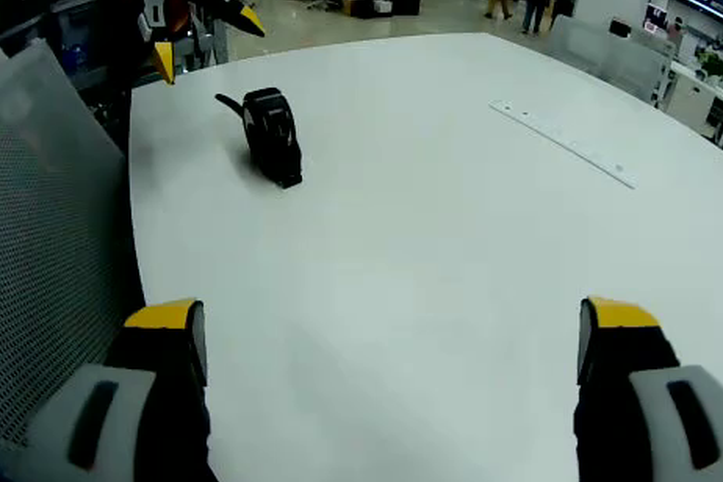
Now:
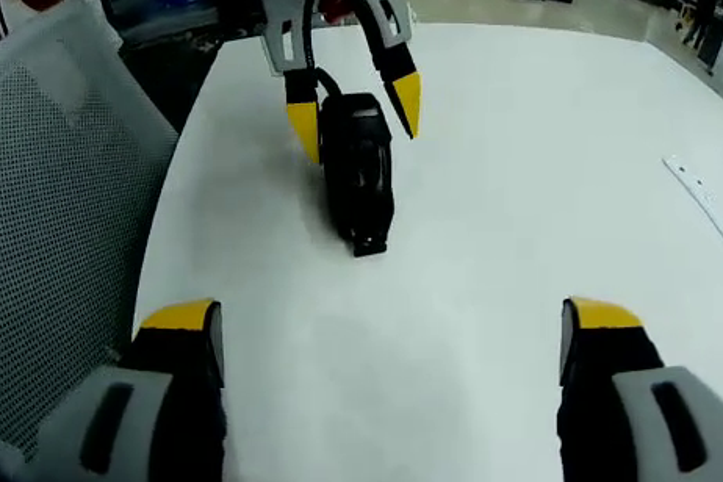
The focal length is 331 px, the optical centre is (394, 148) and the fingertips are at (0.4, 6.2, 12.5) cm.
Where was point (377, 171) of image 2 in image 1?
[288, 127]
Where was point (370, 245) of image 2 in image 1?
[293, 179]
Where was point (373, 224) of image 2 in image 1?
[291, 164]
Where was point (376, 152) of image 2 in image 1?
[285, 115]
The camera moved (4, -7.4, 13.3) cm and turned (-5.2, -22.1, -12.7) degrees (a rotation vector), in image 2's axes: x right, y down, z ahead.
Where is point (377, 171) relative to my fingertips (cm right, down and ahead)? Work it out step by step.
In image 1: (288, 127)
Lens distortion: small
Without the rotation = (288, 127) rotated by (5.2, 22.1, 12.7) degrees = (428, 90)
Disparity in y = 90 − 171 = -81 px
Pixels from centre = 90 − 148 = -58 px
Depth = (focal length × move down − pixels from centre × move ahead) / disparity = (331 × (-7.4) − (-58) × 13.3) / (-81) = (-2449.4 − (-771.4)) / (-81) = -1678 / (-81) = 20.7 cm
Right of the camera = (x − centre x) × depth / focal length = (377 − 394) × 20.7 / 331 = -1.1 cm
Down from the camera = (y − centre y) × depth / focal length = (171 − 148) × 20.7 / 331 = 1.4 cm
Offset = (right, down, depth) − fingertips = (-1.1, 1.4, 20.7) − (0.4, 6.2, 12.5) = (-1.5, -4.8, 8.2) cm
Between the fingers? no
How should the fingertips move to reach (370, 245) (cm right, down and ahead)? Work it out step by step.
In image 1: (293, 179)
Lens distortion: small
Without the rotation = (293, 179) rotated by (5.2, 22.1, 12.7) degrees = (422, 140)
Disparity in y = 140 − 245 = -105 px
Pixels from centre = 140 − 148 = -8 px
Depth = (focal length × move down − pixels from centre × move ahead) / disparity = (331 × (-7.4) − (-8) × 13.3) / (-105) = (-2449.4 − (-106.4)) / (-105) = -2343 / (-105) = 22.3 cm
Right of the camera ≈ -1.7 cm
Down from the camera ≈ 6.8 cm
Offset = (right, down, depth) − fingertips = (-1.7, 6.8, 22.3) − (0.4, 6.2, 12.5) = (-2.1, 0.6, 9.8) cm
Between the fingers? no
